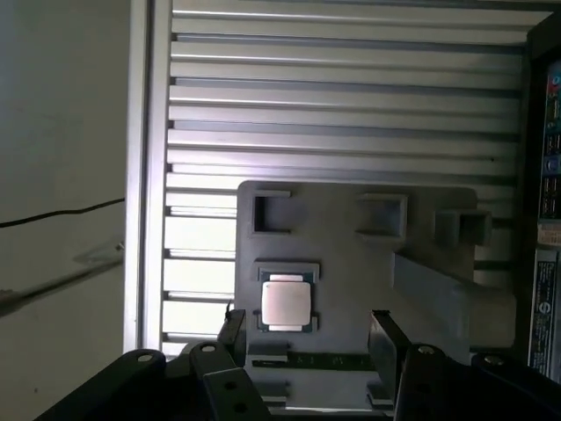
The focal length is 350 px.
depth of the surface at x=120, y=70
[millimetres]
1139 mm
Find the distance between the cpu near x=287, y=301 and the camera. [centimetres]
29.9 cm
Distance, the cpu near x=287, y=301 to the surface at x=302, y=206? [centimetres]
8.5 cm
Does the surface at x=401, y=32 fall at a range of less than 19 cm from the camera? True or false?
false
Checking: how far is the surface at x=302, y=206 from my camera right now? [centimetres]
31.4 cm
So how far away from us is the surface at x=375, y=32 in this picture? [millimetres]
317 mm
